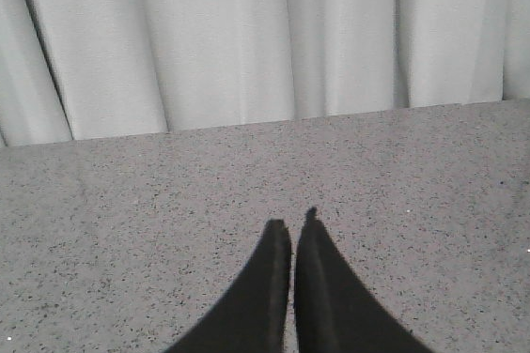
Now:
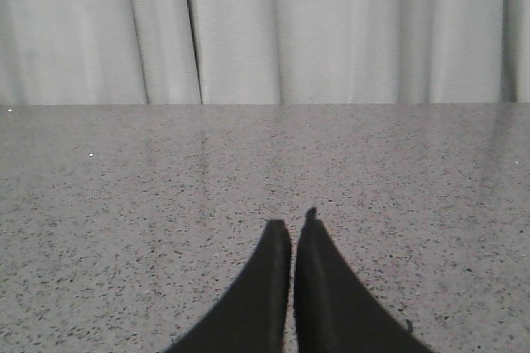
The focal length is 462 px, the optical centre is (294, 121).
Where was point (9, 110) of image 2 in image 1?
out of view
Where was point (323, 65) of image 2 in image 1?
[211, 83]
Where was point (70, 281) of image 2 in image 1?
out of view
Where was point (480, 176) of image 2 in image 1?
[373, 237]
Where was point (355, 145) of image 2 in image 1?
[247, 199]
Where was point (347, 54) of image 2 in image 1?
[235, 72]
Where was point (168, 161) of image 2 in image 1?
[27, 256]
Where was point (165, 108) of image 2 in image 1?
[26, 150]
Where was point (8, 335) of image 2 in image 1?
out of view
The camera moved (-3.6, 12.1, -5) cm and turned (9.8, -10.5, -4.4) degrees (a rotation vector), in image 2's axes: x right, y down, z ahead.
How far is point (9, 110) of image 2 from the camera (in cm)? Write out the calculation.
Match in image 1: out of view, so can't triangulate
Depth ≈ 62.3 cm
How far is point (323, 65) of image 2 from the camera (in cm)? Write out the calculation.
Match in image 1: (211, 83)
Lens distortion: small
With the camera's turn undone = (211, 83) rotated by (-9.8, 10.5, 4.4) degrees = (297, 159)
Disparity in y = 159 - 65 = 94 px
Pixels from centre = 159 - 121 = 38 px
Depth = (focal length * move down - pixels from centre * move ahead) / disparity = (462 * 12.1 - 38 * (-5)) / 94 = (5590.2 - (-190)) / 94 = 5780.2 / 94 = 61.5 cm
